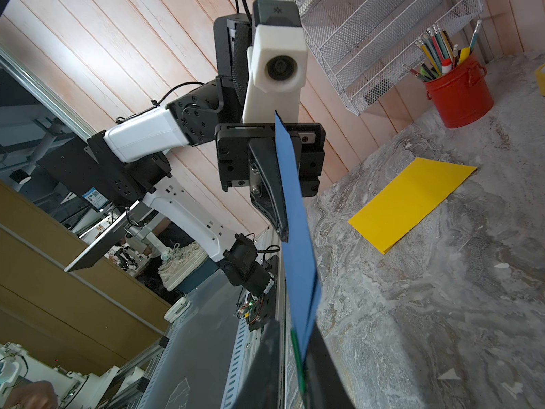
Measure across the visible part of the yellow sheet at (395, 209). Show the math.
True span: about 22.2 cm
Edge pixels: (365, 238), (447, 162)
Apparent span = sqrt((447 - 365)^2 + (238 - 162)^2) = 112 px
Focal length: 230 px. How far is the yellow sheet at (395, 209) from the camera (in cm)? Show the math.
Distance = focal length * true span / apparent span = 230 * 22.2 / 112 = 45.6 cm
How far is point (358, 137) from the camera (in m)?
0.730
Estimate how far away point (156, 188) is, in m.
0.423
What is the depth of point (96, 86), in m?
0.700
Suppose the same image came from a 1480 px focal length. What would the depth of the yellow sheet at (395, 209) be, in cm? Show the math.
Distance = focal length * true span / apparent span = 1480 * 22.2 / 112 = 293.4 cm
